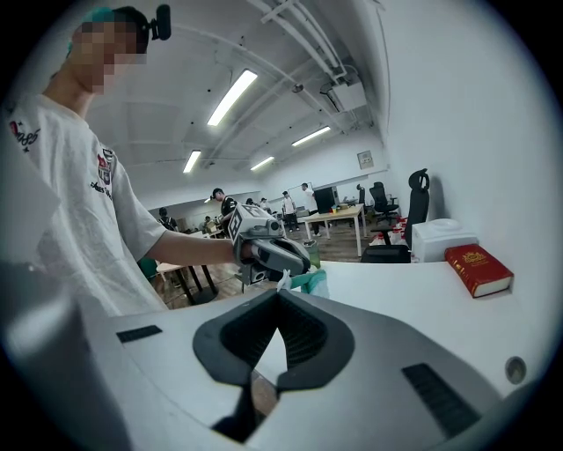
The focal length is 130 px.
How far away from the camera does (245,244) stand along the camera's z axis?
9.60 inches

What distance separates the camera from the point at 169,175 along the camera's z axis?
3844 millimetres

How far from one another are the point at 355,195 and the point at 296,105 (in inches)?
138.85

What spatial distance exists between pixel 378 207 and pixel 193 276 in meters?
4.826

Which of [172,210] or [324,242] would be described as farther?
[172,210]

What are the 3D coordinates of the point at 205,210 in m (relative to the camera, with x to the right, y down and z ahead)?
(-3.008, -0.532, 5.011)

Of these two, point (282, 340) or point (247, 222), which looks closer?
point (247, 222)

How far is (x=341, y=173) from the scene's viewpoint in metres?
4.473

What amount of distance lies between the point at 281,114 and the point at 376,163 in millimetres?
3427

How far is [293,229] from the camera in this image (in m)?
4.986

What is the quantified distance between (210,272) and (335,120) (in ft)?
16.947

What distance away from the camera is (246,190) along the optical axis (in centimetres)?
601.4

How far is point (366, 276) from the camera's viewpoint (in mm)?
488

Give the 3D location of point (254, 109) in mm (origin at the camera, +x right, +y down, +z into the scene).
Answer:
(-602, -2812, 2652)

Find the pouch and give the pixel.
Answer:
(310, 283)

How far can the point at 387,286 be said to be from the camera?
0.383 metres

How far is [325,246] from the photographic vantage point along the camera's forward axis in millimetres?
2976

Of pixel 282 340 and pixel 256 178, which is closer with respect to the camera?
pixel 282 340
